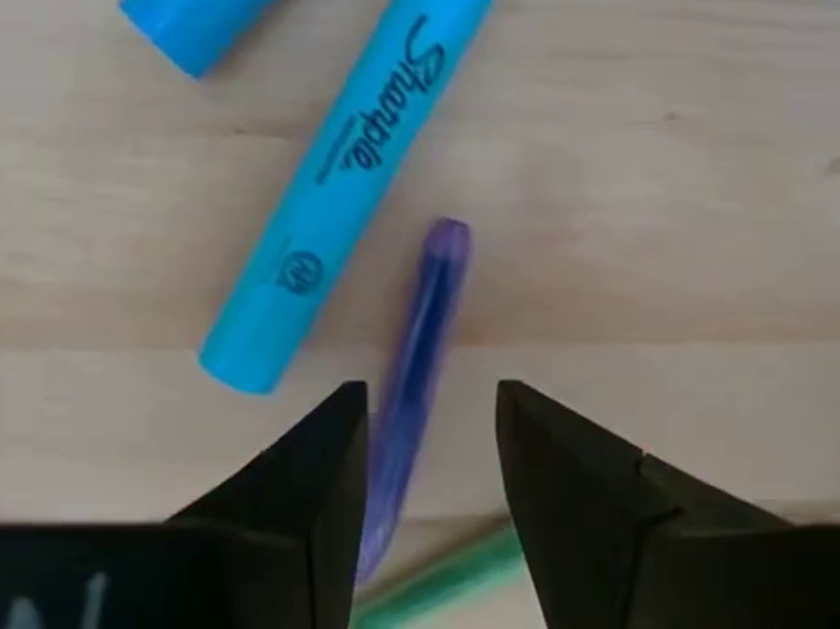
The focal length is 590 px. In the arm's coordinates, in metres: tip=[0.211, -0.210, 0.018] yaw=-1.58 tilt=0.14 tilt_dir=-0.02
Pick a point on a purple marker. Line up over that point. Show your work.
Purple marker: at (424, 323)
Spot straight below the gripper: (426, 366)
Error right in the image ≈ -0.001 m
Error up in the image ≈ 0.011 m
Image right, in the arm's axes = (cos(yaw), sin(yaw)) = (cos(-1.58), sin(-1.58)) = (-0.009, -1.000)
Image up, in the arm's axes = (-sin(yaw), cos(yaw)) = (1.000, -0.009)
Move = error right × image right + error up × image up = -0.001 × (-0.009, -1.000) + 0.011 × (1.000, -0.009) = (0.011, 0.001) m
Target = tip + move = (0.211, -0.210) + (0.011, 0.001) = (0.222, -0.209) m
Length of the move = √(0.011² + 0.001²) = 0.011 m
Lined up already (within 0.02 m)? 0.011 < 0.02, so yes
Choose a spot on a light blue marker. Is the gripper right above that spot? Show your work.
Light blue marker: at (352, 170)
Spot straight below the gripper: (426, 366)
Error right in the image ≈ -0.016 m
Error up in the image ≈ 0.045 m
Image right, in the arm's axes = (cos(yaw), sin(yaw)) = (cos(-1.58), sin(-1.58)) = (-0.009, -1.000)
Image up, in the arm's axes = (-sin(yaw), cos(yaw)) = (1.000, -0.009)
Move = error right × image right + error up × image up = -0.016 × (-0.009, -1.000) + 0.045 × (1.000, -0.009) = (0.045, 0.016) m
Target = tip + move = (0.211, -0.210) + (0.045, 0.016) = (0.256, -0.194) m
Length of the move = √(0.045² + 0.016²) = 0.048 m
Lined up (within 0.02 m)? 0.048 ≥ 0.02, so no
